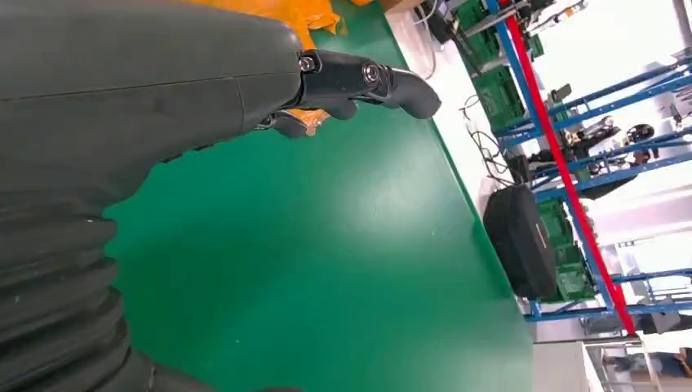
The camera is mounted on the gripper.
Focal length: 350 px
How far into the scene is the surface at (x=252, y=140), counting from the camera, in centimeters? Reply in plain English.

Along the camera's viewing axis, the surface at (x=252, y=140) is 35.9cm out.

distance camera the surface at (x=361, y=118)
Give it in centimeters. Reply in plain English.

From where the picture was taken, the surface at (x=361, y=118) is about 55.9cm away.

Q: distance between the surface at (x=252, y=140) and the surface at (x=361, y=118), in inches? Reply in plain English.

The surface at (x=252, y=140) and the surface at (x=361, y=118) are 9.5in apart.

